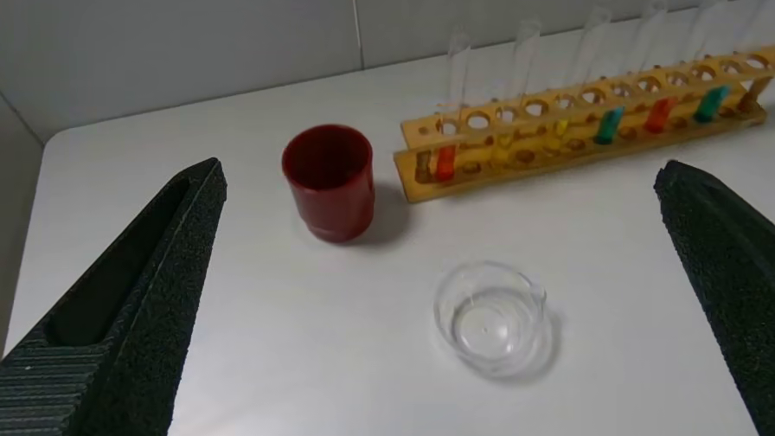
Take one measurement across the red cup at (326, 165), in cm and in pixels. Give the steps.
Physical size: about 11.1 cm
Endpoints: (324, 124), (332, 241)
Size in the image = sqrt((332 - 324)^2 + (241 - 124)^2) = 117 px
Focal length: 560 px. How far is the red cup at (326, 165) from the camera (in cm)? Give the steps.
Distance from the camera = focal length * physical size / size in the image = 560 * 11.1 / 117 = 53.1 cm
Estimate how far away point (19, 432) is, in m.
0.064
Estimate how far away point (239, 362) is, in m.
0.478
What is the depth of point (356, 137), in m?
0.517
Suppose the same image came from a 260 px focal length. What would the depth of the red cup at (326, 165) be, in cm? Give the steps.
Distance from the camera = focal length * physical size / size in the image = 260 * 11.1 / 117 = 24.7 cm
